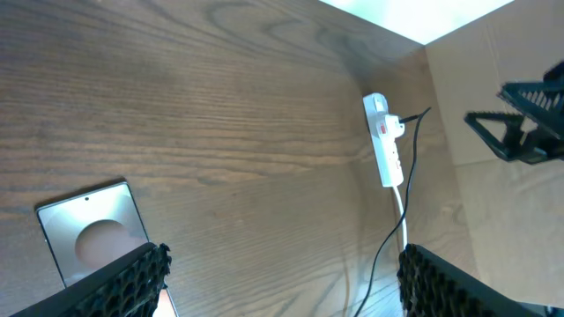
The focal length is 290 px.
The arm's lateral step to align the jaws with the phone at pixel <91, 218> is eighteen centimetres left.
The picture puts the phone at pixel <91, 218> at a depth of twenty-seven centimetres.
